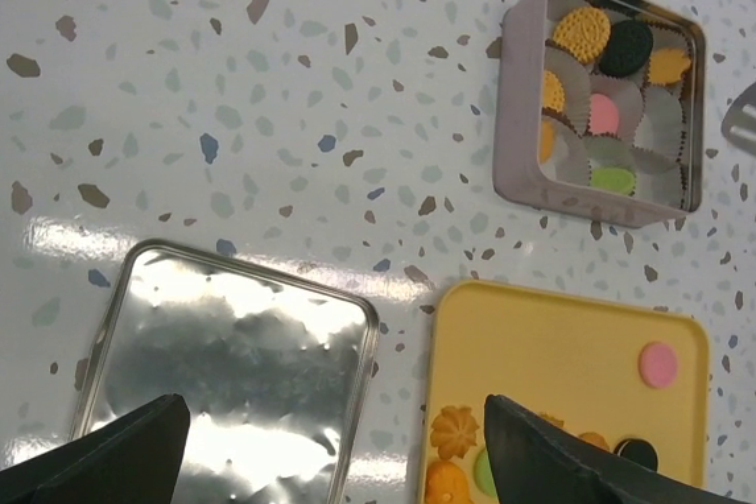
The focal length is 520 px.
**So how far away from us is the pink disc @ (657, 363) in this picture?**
~48.9 centimeters

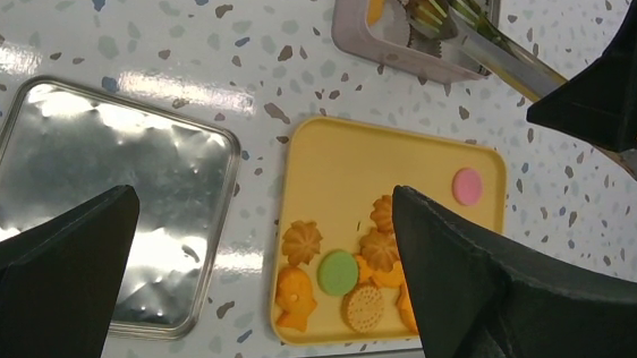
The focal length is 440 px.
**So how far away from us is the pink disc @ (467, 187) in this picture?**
~52.7 centimeters

